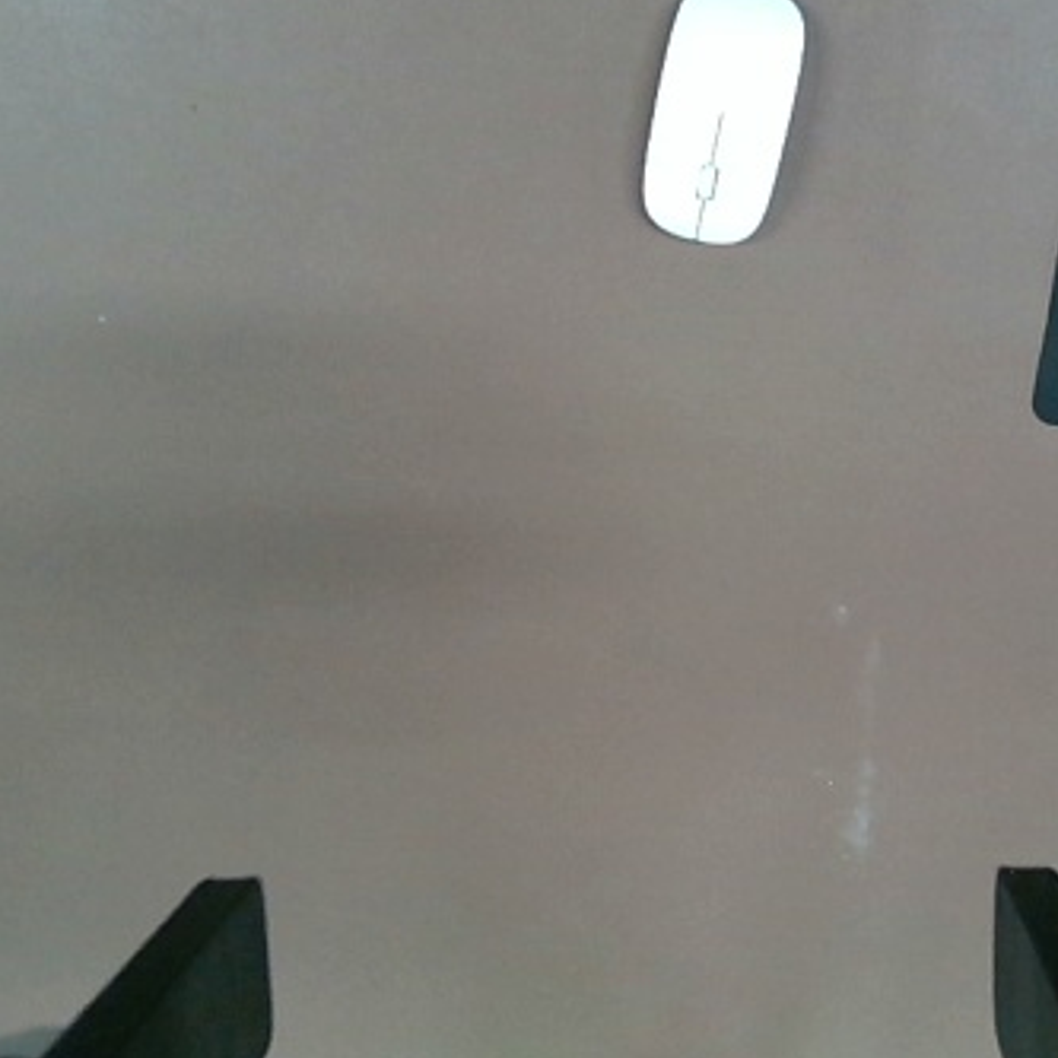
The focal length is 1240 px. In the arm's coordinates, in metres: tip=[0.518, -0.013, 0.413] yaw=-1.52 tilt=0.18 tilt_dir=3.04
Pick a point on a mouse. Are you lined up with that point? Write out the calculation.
Mouse: pixel (738, 33)
Where the gripper would land: (715, 329)
Offset right in the picture ≈ 0.014 m
Offset up in the picture ≈ 0.130 m
Picture right, in the arm's axes = (cos(yaw), sin(yaw)) = (cos(-1.52), sin(-1.52)) = (0.051, -0.999)
Picture up, in the arm's axes = (-sin(yaw), cos(yaw)) = (0.999, 0.051)
Move = offset right × picture right + offset up × picture up = 0.014 × (0.051, -0.999) + 0.130 × (0.999, 0.051) = (0.131, -0.007) m
Goal = tip + move = (0.518, -0.013) + (0.131, -0.007) = (0.649, -0.020) m
Length of the move = √(0.131² + (-0.007)²) = 0.131 m
Lined up (within 0.02 m)? 0.131 ≥ 0.02, so no
